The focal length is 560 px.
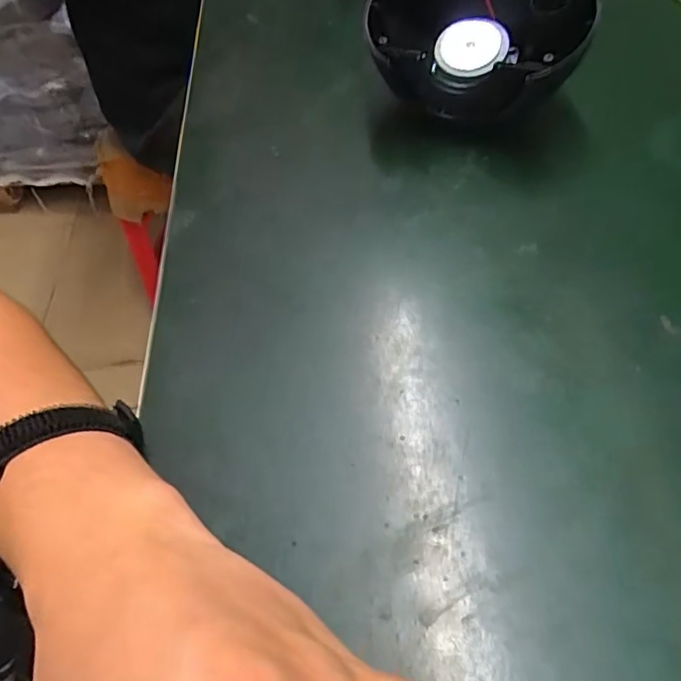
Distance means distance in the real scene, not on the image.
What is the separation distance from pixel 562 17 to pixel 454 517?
303 millimetres

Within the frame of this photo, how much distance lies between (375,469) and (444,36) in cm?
27.8

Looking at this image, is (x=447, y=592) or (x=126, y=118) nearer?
(x=447, y=592)

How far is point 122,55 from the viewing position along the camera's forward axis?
2.470ft

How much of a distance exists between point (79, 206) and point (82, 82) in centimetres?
43.0

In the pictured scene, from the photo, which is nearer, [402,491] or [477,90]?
[402,491]

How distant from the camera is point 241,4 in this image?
1.682 feet

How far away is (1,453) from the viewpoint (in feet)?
0.71

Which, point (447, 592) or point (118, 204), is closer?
point (447, 592)

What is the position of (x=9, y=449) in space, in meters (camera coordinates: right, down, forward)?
(-0.130, 0.043, 0.218)

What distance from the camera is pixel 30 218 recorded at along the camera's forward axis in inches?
62.25

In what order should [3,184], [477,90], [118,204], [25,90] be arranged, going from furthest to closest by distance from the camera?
[3,184], [25,90], [118,204], [477,90]

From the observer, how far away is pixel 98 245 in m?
1.62

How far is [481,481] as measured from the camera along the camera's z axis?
0.24 meters

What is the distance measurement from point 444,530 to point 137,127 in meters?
0.78

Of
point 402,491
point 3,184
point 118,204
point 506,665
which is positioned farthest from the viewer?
point 3,184

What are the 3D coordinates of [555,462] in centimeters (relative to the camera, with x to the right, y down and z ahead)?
(9.2, 5.2, 24.2)

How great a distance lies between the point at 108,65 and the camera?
769mm

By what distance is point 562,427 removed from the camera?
252mm

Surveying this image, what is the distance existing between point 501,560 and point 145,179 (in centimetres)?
85.0

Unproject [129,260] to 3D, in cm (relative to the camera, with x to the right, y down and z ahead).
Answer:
(-62.6, -23.7, 165.2)

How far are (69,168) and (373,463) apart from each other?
4.841 feet

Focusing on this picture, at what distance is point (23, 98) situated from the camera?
128.2 cm
